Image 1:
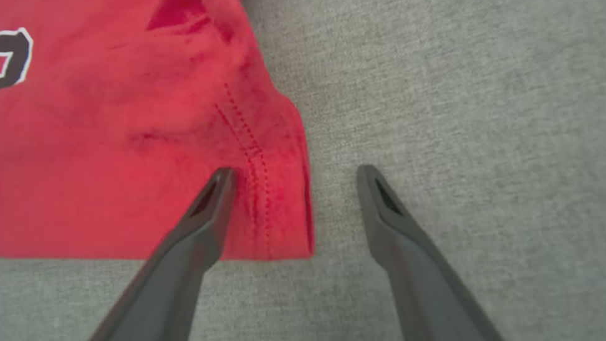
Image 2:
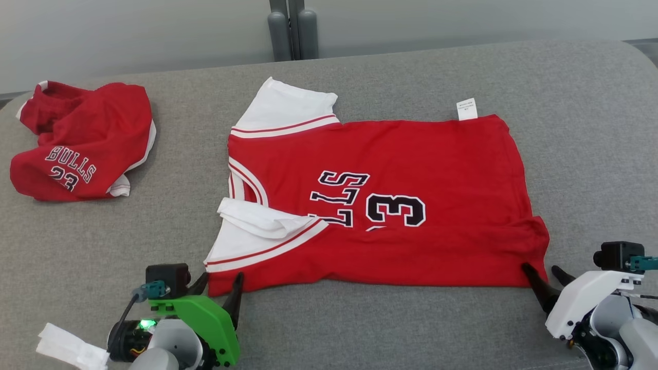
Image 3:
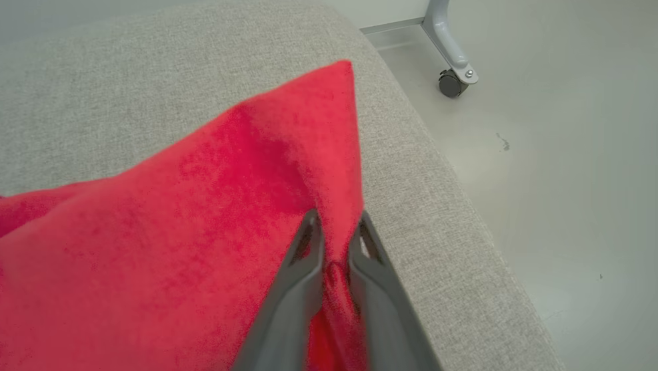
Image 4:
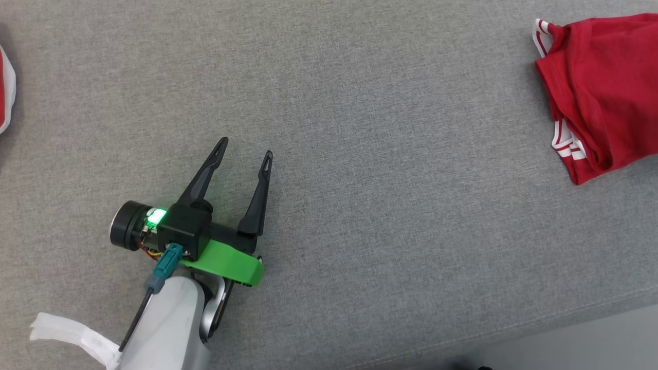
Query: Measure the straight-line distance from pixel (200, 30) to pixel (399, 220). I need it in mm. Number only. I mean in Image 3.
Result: 228
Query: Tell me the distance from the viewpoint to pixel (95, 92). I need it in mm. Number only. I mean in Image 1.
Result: 112
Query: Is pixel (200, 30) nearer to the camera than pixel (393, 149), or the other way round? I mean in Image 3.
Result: pixel (393, 149)
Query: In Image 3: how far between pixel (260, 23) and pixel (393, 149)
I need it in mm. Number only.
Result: 170
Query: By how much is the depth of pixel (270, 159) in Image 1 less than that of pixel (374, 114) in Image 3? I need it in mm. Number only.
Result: 138
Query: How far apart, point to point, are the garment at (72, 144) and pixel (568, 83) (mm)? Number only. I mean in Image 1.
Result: 182
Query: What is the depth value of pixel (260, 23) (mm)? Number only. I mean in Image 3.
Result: 292
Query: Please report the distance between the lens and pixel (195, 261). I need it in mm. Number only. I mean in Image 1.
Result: 74
